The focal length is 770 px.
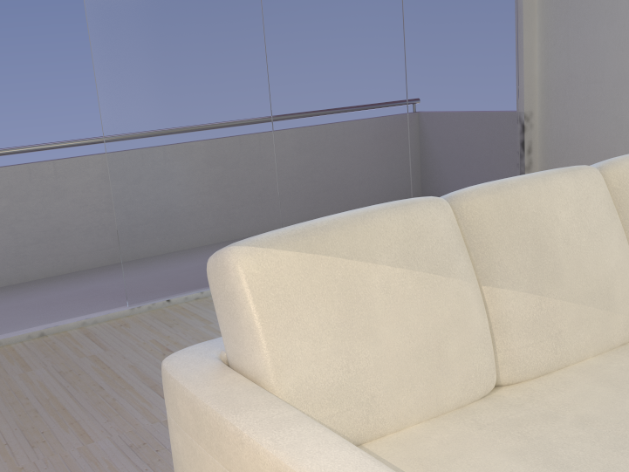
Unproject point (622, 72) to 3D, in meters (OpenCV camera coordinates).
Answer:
(1.92, -1.02, 4.97)

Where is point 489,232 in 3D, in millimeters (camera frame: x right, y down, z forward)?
(440, -8, 1965)

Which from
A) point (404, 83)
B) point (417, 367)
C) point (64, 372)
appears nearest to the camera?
point (417, 367)

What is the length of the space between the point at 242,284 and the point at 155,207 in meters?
2.63

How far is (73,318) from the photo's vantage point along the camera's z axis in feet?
13.1

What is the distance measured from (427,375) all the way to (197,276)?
2.71m

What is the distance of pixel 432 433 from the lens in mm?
1703

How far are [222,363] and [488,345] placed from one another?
66 centimetres

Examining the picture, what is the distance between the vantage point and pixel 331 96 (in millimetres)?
4653

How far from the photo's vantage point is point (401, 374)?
173cm

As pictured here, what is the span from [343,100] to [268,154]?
0.61 meters

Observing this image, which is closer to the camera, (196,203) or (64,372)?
(64,372)

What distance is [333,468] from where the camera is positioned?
47.8 inches

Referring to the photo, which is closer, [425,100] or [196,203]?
[196,203]

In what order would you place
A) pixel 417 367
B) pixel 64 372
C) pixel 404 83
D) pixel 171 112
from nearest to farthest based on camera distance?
pixel 417 367 → pixel 64 372 → pixel 171 112 → pixel 404 83

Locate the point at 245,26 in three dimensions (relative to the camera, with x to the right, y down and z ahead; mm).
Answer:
(-380, -1148, 4286)

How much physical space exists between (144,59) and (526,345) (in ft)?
9.02

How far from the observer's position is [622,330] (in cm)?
213

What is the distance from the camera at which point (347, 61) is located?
468 centimetres

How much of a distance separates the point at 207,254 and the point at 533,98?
267cm

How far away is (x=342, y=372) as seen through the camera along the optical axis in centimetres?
166

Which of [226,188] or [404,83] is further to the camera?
[404,83]

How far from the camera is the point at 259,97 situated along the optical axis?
14.4 ft
